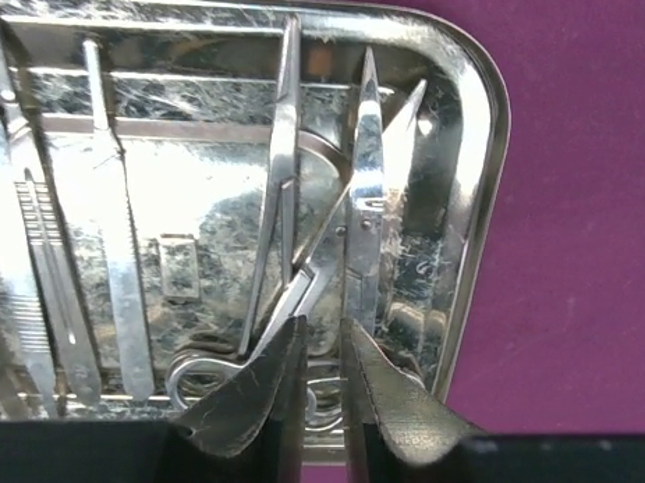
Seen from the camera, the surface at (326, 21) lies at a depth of 14.3cm.
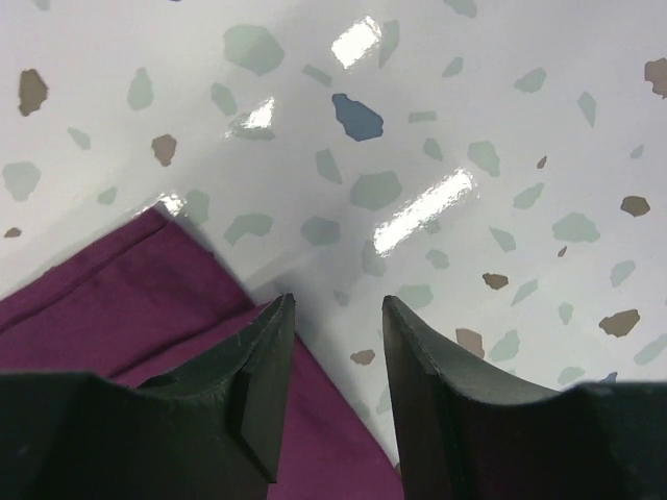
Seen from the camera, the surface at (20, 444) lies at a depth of 3.1cm.
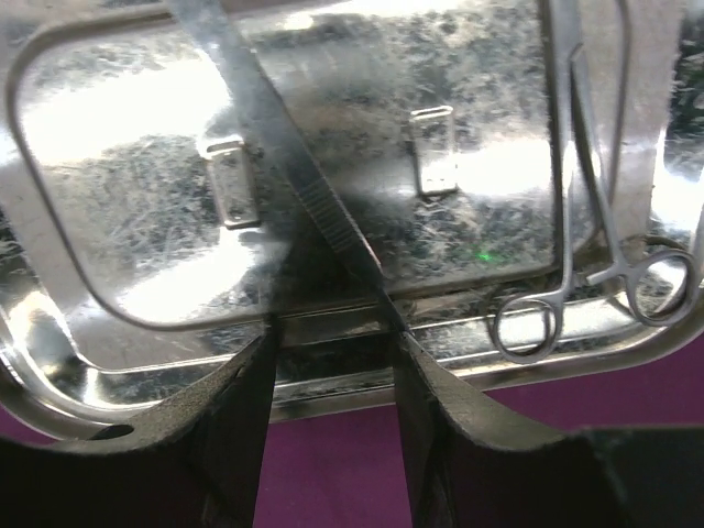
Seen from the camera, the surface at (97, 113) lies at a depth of 11.7cm.
